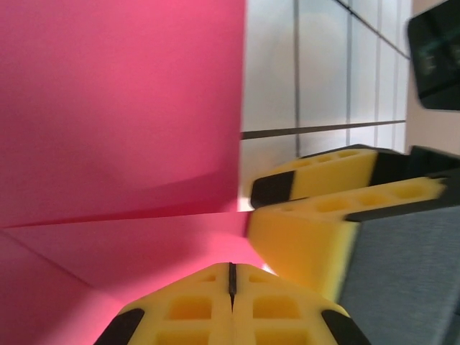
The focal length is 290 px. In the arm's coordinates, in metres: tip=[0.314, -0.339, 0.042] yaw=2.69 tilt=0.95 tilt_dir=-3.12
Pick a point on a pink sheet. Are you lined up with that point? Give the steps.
Pink sheet: pixel (120, 91)
Spot straight below the gripper: (170, 255)
Gap right in the picture ≈ -0.020 m
Gap up in the picture ≈ 0.062 m
Picture right, in the arm's axes = (cos(yaw), sin(yaw)) = (cos(2.69), sin(2.69)) = (-0.900, 0.436)
Picture up, in the arm's axes = (-sin(yaw), cos(yaw)) = (-0.436, -0.900)
Move = gap right · picture right + gap up · picture up = -0.020 · (-0.900, 0.436) + 0.062 · (-0.436, -0.900) = (-0.009, -0.065) m
Goal = tip + move = (0.314, -0.339) + (-0.009, -0.065) = (0.305, -0.404) m
Distance to move = √((-0.009)² + (-0.065)²) = 0.066 m
Lined up (within 0.02 m)? 0.066 ≥ 0.02, so no
